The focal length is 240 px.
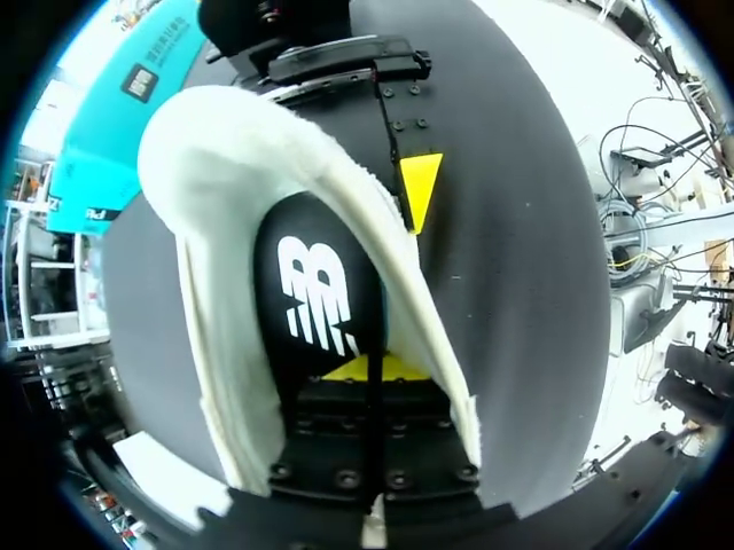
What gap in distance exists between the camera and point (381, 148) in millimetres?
139

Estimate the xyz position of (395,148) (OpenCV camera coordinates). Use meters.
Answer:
(0.011, -0.059, 0.106)

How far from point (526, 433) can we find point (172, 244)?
34.4 centimetres

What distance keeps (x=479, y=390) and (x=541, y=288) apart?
0.073 metres

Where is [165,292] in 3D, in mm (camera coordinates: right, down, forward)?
(-209, 23, 178)

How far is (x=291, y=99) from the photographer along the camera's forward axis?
11.2 cm

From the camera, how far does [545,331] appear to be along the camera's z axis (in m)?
0.119

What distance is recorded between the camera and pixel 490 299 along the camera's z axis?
0.413 ft

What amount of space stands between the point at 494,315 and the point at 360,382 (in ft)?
0.282

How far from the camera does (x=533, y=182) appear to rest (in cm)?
12.1

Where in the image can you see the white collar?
(217, 229)

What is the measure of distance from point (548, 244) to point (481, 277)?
0.052m

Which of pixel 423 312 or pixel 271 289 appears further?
pixel 271 289

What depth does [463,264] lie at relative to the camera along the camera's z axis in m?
0.129

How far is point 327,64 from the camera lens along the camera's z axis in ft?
0.284

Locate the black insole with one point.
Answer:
(315, 288)

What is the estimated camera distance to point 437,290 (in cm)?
13.1
